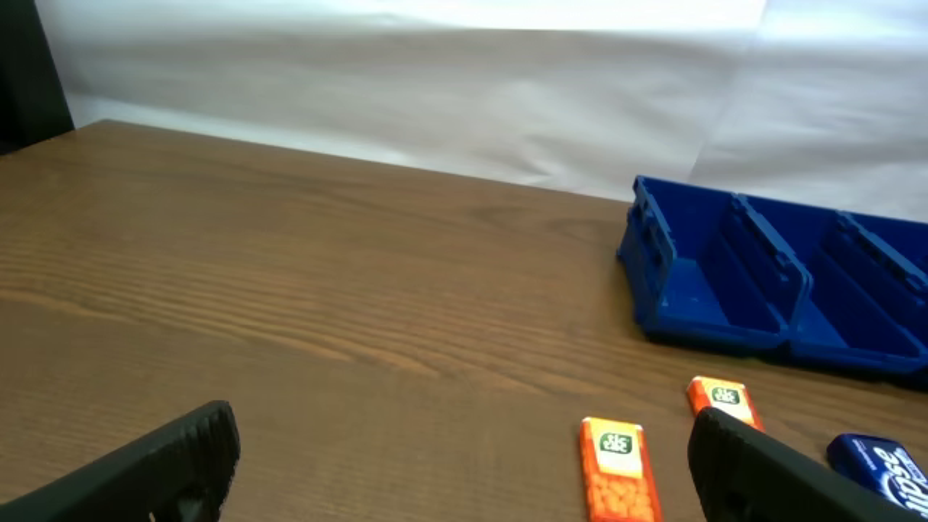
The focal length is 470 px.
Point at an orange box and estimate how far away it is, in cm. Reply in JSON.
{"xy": [614, 448], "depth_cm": 27.6}
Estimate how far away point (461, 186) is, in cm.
59.3
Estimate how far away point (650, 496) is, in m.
0.26
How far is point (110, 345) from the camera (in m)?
0.31
